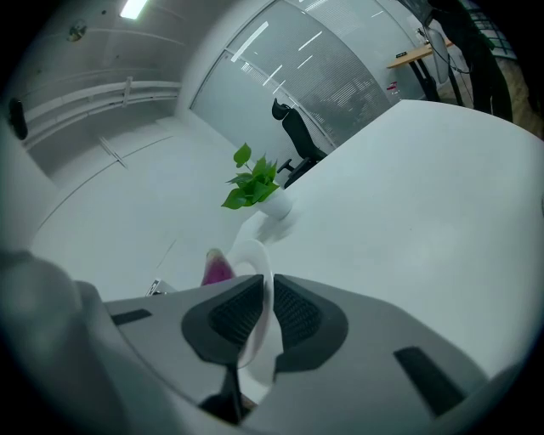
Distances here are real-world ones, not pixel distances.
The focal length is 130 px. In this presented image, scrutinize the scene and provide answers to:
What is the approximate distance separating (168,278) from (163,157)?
1405mm

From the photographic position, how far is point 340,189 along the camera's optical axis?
0.868ft

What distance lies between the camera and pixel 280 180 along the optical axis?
7.087ft

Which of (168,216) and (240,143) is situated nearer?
(168,216)

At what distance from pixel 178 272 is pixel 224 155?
6.006 ft

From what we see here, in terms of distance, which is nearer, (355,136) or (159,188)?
(355,136)

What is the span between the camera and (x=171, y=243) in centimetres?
95.2

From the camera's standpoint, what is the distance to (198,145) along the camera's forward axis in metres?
1.73

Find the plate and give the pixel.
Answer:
(268, 309)

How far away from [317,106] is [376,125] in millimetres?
1681

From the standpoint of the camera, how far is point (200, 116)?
168.9 centimetres

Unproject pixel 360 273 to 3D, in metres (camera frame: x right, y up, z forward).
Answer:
(0.113, -0.077, 0.135)

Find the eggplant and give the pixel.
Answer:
(218, 268)

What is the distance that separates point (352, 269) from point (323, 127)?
206.5 centimetres

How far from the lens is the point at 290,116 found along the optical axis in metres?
1.09

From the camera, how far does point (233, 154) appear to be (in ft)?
6.78

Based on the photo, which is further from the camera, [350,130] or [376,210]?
[350,130]

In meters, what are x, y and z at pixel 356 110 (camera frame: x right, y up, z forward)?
(1.182, 1.423, 1.299)

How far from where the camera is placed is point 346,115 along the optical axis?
1.38m
